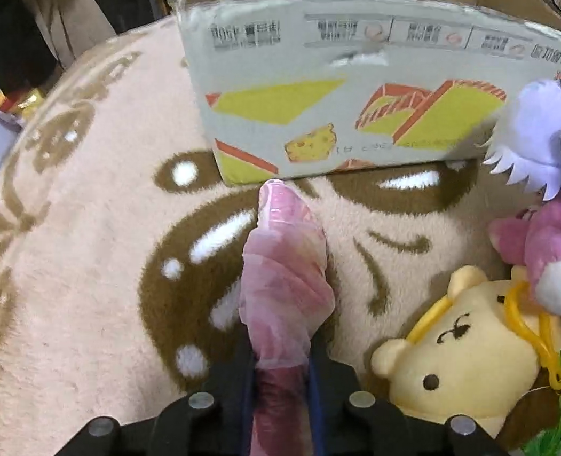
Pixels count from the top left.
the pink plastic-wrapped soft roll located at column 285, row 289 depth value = 4.2 inches.
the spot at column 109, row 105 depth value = 10.7 inches.
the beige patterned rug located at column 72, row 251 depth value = 7.5 inches.
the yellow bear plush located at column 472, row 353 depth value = 4.0 inches.
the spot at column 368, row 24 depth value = 4.4 inches.
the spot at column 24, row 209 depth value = 9.0 inches.
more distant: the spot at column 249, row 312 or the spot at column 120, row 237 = The spot at column 120, row 237.
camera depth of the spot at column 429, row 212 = 7.4 inches.
